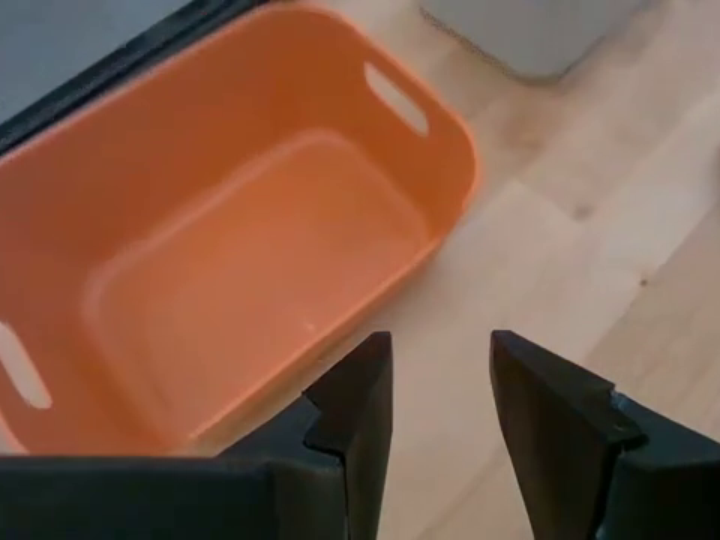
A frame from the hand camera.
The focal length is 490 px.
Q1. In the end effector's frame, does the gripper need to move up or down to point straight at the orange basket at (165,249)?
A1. down

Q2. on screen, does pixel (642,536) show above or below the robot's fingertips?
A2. below

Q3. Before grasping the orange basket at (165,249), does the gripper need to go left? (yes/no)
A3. yes

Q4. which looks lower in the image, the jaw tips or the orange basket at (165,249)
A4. the jaw tips

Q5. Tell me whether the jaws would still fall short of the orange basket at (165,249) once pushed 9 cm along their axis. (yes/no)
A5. yes

